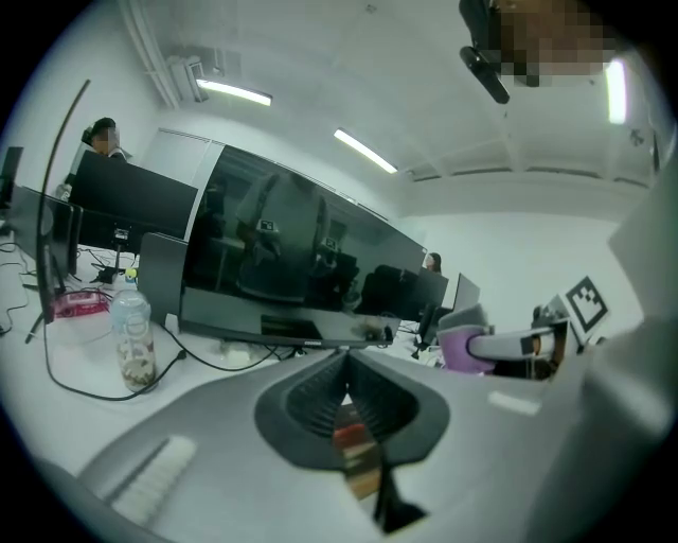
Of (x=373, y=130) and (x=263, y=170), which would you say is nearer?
(x=263, y=170)

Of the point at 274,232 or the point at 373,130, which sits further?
the point at 373,130

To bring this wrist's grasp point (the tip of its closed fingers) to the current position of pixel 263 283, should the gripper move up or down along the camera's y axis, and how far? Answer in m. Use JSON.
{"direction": "up", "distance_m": 0.028}

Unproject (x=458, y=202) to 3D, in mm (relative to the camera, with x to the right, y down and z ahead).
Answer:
(2234, -1354, 2571)

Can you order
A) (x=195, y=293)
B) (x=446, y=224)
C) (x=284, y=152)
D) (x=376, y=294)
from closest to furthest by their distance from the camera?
(x=195, y=293) < (x=376, y=294) < (x=284, y=152) < (x=446, y=224)

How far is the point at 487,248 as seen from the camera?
1.978 meters

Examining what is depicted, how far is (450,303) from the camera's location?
223.7cm

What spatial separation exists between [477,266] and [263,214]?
2861mm

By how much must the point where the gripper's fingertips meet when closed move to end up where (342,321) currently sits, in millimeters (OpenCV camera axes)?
(-10, 83, 309)

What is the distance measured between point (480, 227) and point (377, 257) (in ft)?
9.439

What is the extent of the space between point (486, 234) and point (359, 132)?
295.4 cm

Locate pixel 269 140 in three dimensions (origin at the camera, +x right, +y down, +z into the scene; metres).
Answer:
(-1.283, -2.284, 2.171)

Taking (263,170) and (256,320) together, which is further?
(256,320)

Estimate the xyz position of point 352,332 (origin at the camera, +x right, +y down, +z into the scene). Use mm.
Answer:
(26, 176, 442)

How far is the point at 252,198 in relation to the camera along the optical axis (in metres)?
0.261

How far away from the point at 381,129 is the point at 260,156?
3288mm

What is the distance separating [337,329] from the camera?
1.359 feet

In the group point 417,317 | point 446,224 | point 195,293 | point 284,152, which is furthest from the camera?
point 446,224

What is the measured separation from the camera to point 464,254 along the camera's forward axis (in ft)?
7.482

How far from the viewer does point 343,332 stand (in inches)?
16.83

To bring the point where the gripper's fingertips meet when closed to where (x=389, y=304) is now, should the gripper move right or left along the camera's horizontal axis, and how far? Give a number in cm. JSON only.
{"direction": "right", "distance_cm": 13.9}

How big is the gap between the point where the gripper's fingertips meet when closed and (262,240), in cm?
26.7

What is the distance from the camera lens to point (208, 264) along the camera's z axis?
247 millimetres

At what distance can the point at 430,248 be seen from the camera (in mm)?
2820

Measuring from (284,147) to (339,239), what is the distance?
3.061 metres

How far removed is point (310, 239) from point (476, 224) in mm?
3091

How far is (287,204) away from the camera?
294 millimetres
